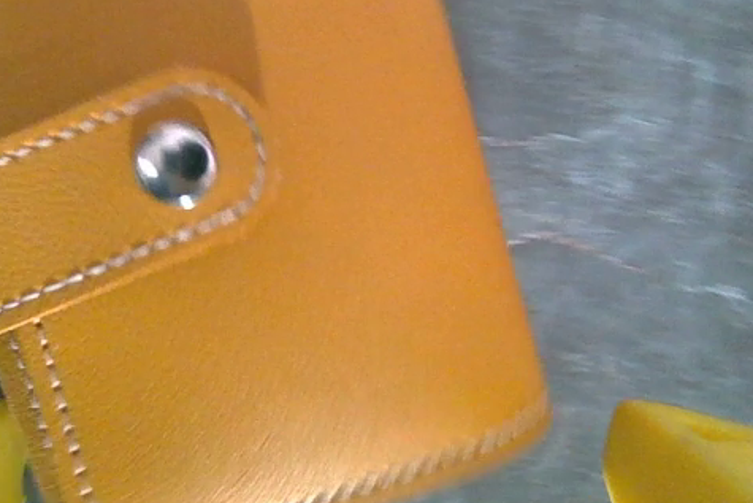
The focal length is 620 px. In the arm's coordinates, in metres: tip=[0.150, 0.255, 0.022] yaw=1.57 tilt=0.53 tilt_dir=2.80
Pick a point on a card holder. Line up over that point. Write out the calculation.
Card holder: pixel (233, 219)
Going straight down, the gripper lands at: (321, 431)
Offset right in the image ≈ -0.015 m
Offset up in the image ≈ 0.032 m
Image right, in the arm's axes = (cos(yaw), sin(yaw)) = (cos(1.57), sin(1.57)) = (0.001, 1.000)
Image up, in the arm's axes = (-sin(yaw), cos(yaw)) = (-1.000, 0.001)
Move = offset right × image right + offset up × image up = -0.015 × (0.001, 1.000) + 0.032 × (-1.000, 0.001) = (-0.032, -0.015) m
Target = tip + move = (0.150, 0.255) + (-0.032, -0.015) = (0.118, 0.240) m
Length of the move = √((-0.032)² + (-0.015)²) = 0.035 m
Lined up before moving (within 0.02 m)? 0.035 ≥ 0.02, so no
